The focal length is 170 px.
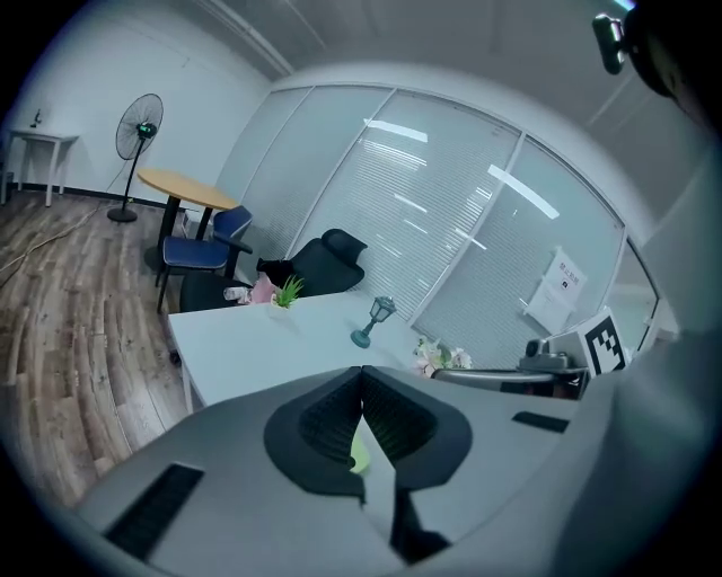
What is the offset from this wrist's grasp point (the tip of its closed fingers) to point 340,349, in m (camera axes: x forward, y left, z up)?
(0.361, 0.062, -0.133)

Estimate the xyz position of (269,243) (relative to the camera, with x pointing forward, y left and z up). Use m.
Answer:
(1.508, 0.865, 0.402)

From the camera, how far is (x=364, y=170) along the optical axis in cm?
113.3

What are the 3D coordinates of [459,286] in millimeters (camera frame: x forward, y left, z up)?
(943, -609, -8)

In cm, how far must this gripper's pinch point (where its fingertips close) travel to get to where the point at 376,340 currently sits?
55.1

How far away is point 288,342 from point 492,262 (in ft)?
3.672

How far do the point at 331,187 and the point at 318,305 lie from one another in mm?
1056

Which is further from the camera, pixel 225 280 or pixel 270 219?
pixel 270 219

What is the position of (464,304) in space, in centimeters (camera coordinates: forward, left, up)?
(93.4, -63.8, -11.7)

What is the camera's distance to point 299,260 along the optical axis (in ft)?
3.619

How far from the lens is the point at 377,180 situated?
1101mm

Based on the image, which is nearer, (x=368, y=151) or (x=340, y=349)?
(x=340, y=349)

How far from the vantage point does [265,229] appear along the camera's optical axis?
1.527 meters

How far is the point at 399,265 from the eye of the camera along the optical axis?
3.489ft

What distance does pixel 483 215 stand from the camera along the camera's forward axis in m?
0.866

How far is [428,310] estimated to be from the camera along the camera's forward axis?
39.86 inches

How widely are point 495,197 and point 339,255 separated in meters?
1.074

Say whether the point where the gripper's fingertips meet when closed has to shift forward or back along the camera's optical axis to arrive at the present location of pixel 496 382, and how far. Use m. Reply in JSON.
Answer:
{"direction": "back", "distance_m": 0.018}

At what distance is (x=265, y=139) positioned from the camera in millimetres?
1567

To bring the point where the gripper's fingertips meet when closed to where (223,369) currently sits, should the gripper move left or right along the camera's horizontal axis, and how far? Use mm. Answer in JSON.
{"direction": "left", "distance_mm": 238}

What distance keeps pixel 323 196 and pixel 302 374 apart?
51.97 inches

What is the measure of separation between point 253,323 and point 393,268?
0.882 m

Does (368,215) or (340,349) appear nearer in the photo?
(340,349)

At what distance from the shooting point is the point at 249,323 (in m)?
0.354

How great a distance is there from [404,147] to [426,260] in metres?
0.863

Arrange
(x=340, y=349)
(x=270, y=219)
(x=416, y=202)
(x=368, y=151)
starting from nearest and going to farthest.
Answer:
1. (x=340, y=349)
2. (x=416, y=202)
3. (x=368, y=151)
4. (x=270, y=219)

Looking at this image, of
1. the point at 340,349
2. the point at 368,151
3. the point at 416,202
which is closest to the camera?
the point at 340,349
